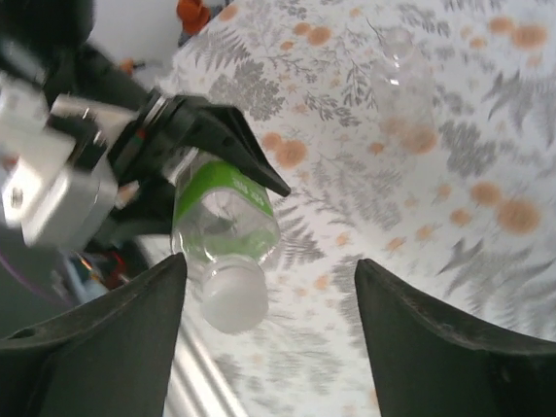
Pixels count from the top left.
Operator: Depth reading at the surface at 289,181 (centimeters)? Digits only.
Robot: 53.5
Operator: Say the depth of the surface at 342,304. Measure in centimeters. Digits only.
Robot: 44.1
Operator: Quick one: depth of the surface at 31,316 (centimeters)? Digits only.
Robot: 60.2
Operator: How far back from the lens is the surface at 56,270 (centimeters)? Digits only.
Robot: 62.0
Operator: Which would the camera see as farther away: the surface at 187,353 or the surface at 119,349?
Robot: surface at 187,353
Operator: how far away is the surface at 31,316 from the surface at 289,181
Measure in centimeters. Digits only.
Robot: 46.7
Operator: So how far away from us is the surface at 103,338 in this picture (centimeters)? Digits only.
Robot: 7.6
Operator: Next, the distance between the surface at 119,349 and the surface at 342,304. Measure in centimeters. Digits only.
Robot: 38.2
